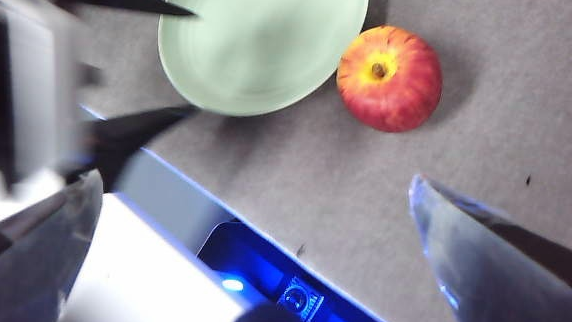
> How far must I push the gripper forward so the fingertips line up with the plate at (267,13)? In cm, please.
30.9 centimetres
